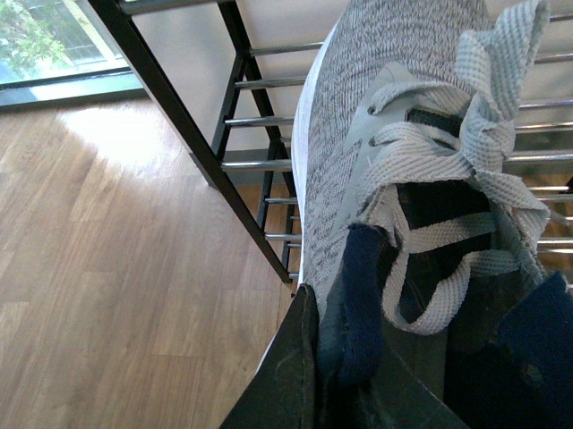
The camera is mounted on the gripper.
The rack at (180,117) lies at roughly 364 millimeters from the camera.
The rack at (180,117) lies at a distance from the surface at (75,126) of about 1039 millimeters.
The actual distance between the surface at (505,244) and the surface at (529,287) is close to 13 millimeters.
From the viewpoint of this photo, the surface at (457,15) is 133 millimeters away.
The surface at (505,244) has a depth from the camera of 99 millimeters.
The straight-line distance between the surface at (457,15) and the surface at (420,118) is 59 millimeters.
The camera's distance to the surface at (184,44) is greater than its distance to the surface at (420,118) by 395 millimeters.
The z-distance from the camera to the surface at (75,126) is 1188 millimeters.
